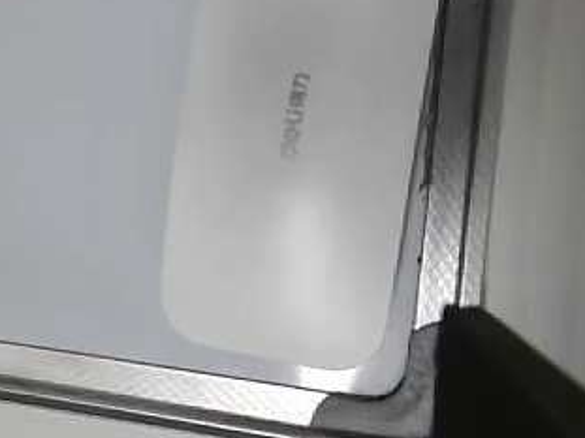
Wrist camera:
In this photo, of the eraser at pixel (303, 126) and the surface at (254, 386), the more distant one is the surface at (254, 386).
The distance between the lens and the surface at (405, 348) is 10.8 in.
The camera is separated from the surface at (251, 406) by 11.4 in.
